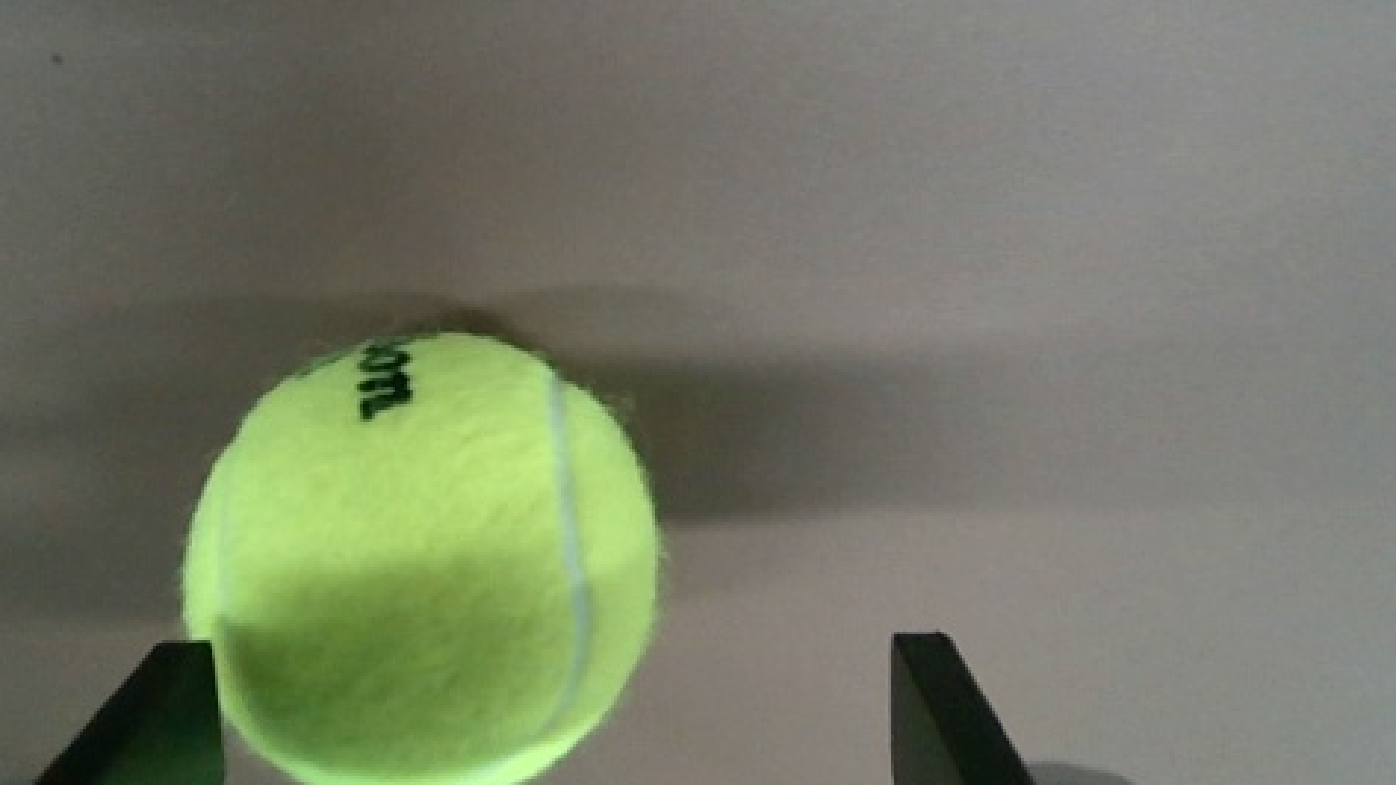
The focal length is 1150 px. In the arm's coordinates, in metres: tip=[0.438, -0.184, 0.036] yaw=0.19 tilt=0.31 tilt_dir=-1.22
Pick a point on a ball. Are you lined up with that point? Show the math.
Ball: at (417, 582)
Going straight down, the gripper lands at: (557, 659)
Error right in the image ≈ -0.017 m
Error up in the image ≈ 0.024 m
Image right, in the arm's axes = (cos(yaw), sin(yaw)) = (cos(0.19), sin(0.19)) = (0.982, 0.189)
Image up, in the arm's axes = (-sin(yaw), cos(yaw)) = (-0.189, 0.982)
Move = error right · image right + error up · image up = -0.017 · (0.982, 0.189) + 0.024 · (-0.189, 0.982) = (-0.021, 0.020) m
Goal = tip + move = (0.438, -0.184) + (-0.021, 0.020) = (0.417, -0.164) m
Distance to move = √((-0.021)² + 0.020²) = 0.029 m
Lined up (within 0.02 m)? 0.029 ≥ 0.02, so no
